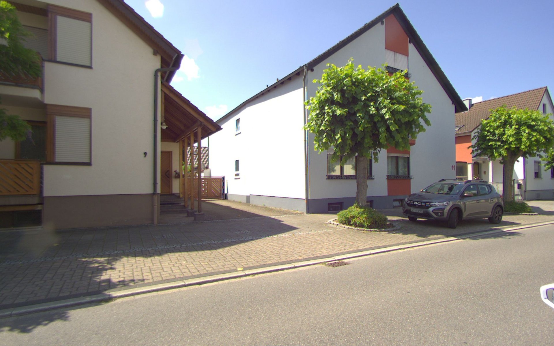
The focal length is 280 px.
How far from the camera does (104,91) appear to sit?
870 cm

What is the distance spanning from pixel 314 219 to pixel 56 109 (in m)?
8.57

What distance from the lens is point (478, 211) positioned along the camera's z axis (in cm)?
1028

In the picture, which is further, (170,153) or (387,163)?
(387,163)

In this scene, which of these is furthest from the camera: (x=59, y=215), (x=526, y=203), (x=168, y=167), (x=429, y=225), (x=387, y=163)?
(x=526, y=203)

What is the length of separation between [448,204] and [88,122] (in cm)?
1159

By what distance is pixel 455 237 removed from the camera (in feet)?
25.5

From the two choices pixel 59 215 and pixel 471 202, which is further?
pixel 471 202

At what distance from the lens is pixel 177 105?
11.0m

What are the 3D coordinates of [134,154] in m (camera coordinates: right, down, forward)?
(-4.62, -0.64, 9.06)

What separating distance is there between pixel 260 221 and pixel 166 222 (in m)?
2.97

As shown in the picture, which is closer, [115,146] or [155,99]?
[115,146]

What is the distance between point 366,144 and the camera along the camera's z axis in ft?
31.9

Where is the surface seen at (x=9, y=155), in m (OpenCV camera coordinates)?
(-8.06, -0.57, 8.49)

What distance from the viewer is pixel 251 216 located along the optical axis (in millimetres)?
10689

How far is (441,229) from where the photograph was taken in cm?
851

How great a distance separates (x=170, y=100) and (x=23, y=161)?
4951 millimetres

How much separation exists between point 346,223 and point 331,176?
4.25 metres

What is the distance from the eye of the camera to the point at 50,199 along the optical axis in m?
8.03

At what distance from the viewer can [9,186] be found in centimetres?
731

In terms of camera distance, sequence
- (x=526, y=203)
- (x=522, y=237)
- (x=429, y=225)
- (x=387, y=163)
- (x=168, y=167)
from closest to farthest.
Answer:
(x=522, y=237) < (x=429, y=225) < (x=168, y=167) < (x=387, y=163) < (x=526, y=203)

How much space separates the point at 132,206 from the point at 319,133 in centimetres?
639

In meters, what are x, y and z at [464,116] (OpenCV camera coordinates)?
(18.26, -5.56, 27.98)
